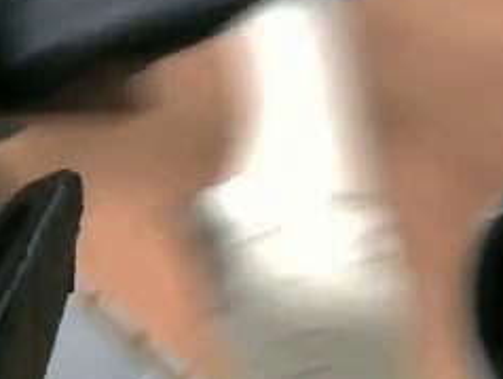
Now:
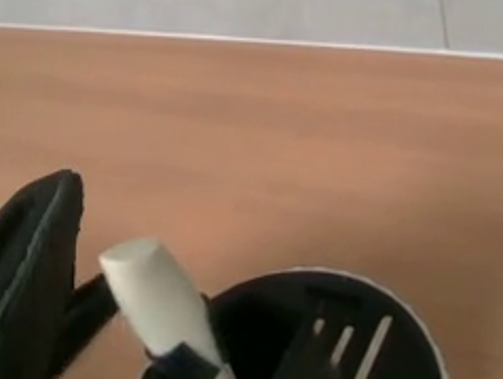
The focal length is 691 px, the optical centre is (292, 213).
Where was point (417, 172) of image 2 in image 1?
out of view
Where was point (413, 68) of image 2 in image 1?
out of view
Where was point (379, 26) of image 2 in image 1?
out of view
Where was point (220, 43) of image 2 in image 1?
out of view
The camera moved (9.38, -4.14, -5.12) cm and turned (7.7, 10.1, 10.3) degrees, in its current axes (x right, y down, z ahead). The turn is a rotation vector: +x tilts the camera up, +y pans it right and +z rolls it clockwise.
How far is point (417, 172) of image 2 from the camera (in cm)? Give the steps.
Match in image 1: out of view, so can't triangulate
Depth ≈ 62.7 cm
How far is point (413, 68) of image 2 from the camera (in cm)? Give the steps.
Match in image 1: out of view, so can't triangulate
Depth ≈ 72.9 cm
